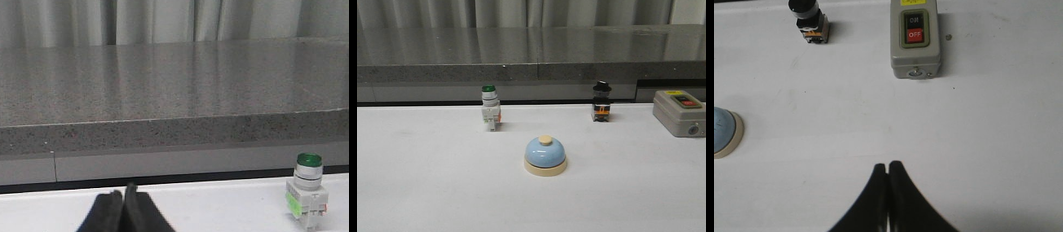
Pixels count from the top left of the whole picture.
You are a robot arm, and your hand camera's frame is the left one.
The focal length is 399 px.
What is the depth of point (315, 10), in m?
1.141
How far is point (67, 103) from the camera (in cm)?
59.2
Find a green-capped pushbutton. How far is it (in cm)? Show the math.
Position in the image: (306, 203)
Endpoints: (299, 153), (312, 230)
Size in pixels = sqrt((312 - 299)^2 + (230 - 153)^2) = 78 px
Physical size ≈ 8.4 cm
Distance from the camera = focal length * physical size / size in pixels = 399 * 8.4 / 78 = 43.0 cm
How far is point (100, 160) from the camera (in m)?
0.542
